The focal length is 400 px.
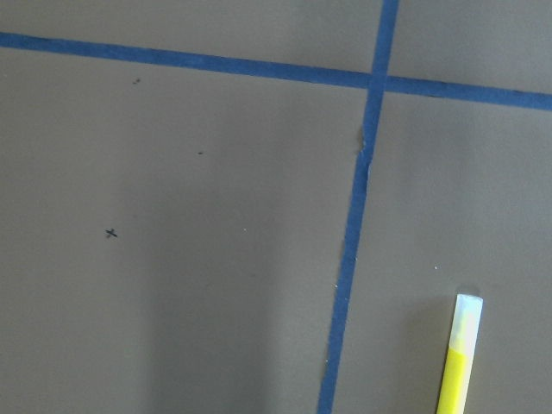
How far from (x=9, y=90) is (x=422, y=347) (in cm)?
33.6

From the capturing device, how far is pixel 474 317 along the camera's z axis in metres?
0.264

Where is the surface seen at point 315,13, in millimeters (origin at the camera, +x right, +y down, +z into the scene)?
(25, -125, 258)

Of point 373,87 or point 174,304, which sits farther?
point 174,304

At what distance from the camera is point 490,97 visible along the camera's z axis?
0.254 meters

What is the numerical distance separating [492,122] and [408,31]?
7.9 centimetres

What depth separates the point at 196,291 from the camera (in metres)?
0.280

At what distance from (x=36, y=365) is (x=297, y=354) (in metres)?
0.194

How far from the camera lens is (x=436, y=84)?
0.256 m

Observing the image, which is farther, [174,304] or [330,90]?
[174,304]

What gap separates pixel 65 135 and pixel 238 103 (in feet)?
0.408

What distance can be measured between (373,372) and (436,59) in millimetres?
212

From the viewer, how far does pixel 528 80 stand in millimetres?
251

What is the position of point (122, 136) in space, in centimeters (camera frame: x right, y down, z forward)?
(-10.7, -4.8, 27.5)

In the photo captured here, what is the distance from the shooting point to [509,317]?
0.264 m

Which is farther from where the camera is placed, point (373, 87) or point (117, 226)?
point (117, 226)

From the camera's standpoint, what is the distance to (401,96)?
0.258 metres

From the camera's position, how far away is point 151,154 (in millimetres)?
274

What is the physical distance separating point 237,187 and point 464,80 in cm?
16.2

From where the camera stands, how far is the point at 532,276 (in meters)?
0.261

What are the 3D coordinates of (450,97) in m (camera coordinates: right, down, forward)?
(0.111, -0.070, 0.256)
